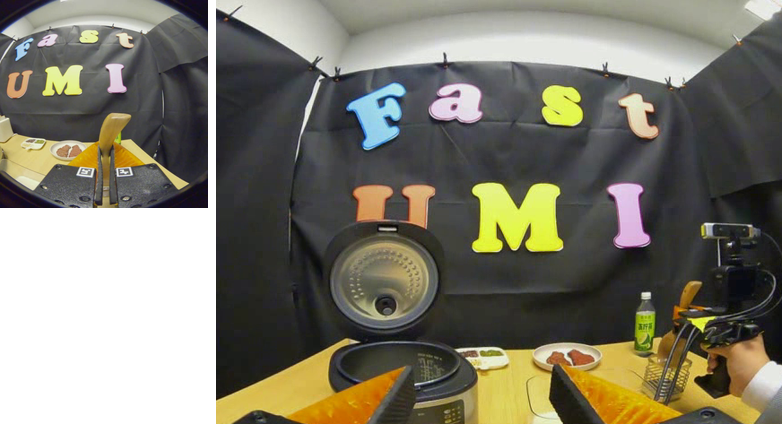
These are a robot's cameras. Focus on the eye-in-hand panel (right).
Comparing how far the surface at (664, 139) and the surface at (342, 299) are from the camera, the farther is the surface at (664, 139).
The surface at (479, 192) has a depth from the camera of 106 centimeters.
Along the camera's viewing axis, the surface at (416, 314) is 50 centimeters out.
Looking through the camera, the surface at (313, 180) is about 98 centimeters away.
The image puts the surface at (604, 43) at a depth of 141 centimeters.
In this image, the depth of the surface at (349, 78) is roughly 115 centimeters.
